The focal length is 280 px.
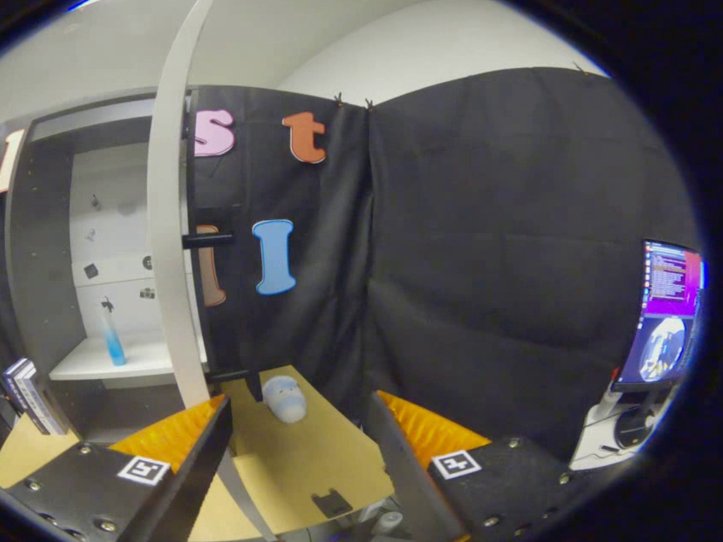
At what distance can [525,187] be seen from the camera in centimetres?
60.8

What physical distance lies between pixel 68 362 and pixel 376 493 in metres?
0.698

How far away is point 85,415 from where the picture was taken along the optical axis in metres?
0.304

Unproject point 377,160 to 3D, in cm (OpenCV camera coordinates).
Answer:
(8.0, -47.8, 99.3)

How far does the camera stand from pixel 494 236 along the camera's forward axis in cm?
69.9

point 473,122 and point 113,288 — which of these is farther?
point 473,122

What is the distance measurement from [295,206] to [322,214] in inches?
4.02

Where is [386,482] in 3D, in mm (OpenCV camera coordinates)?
(82, 475, 403)

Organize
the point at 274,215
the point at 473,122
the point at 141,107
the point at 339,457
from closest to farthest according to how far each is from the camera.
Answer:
the point at 141,107 → the point at 339,457 → the point at 473,122 → the point at 274,215

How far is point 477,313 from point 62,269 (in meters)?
1.094

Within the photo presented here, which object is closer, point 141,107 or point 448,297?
point 141,107

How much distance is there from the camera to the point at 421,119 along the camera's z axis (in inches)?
32.09

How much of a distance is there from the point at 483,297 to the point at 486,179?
37.1 centimetres

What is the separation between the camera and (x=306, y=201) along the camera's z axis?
920 millimetres

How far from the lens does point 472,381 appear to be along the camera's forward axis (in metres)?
0.741

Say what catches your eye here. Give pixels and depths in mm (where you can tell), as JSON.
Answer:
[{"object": "tan tabletop", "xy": [311, 469], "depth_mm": 446}, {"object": "spray bottle", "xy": [113, 332], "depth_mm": 353}, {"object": "dark handle", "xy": [207, 240]}]

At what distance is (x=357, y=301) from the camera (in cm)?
106.2

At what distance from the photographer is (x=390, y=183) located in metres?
0.957
